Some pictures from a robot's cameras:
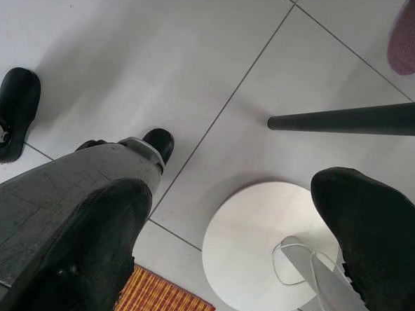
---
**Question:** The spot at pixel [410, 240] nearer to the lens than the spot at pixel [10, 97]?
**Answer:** Yes

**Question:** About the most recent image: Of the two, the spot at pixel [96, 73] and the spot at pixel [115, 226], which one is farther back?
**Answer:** The spot at pixel [96, 73]

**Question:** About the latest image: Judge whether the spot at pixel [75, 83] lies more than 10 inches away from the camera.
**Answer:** Yes

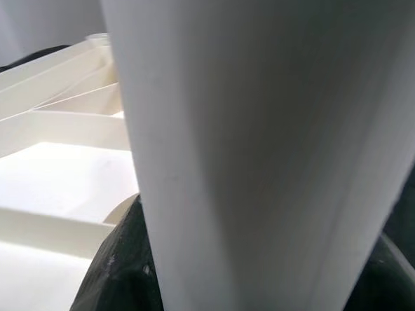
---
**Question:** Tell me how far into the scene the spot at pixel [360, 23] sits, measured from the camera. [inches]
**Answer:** 1.7 inches

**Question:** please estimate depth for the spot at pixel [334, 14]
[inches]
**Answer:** 1.7 inches

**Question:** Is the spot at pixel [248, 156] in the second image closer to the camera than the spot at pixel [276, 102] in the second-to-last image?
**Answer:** Yes

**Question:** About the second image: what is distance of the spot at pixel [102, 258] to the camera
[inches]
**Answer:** 2.4 inches

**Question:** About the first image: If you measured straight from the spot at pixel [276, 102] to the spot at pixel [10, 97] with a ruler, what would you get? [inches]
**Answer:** 21.1 inches

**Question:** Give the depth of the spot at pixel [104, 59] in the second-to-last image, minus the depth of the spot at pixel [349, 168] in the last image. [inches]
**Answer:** 20.7 inches

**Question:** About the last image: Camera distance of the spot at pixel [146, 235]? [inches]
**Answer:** 2.5 inches

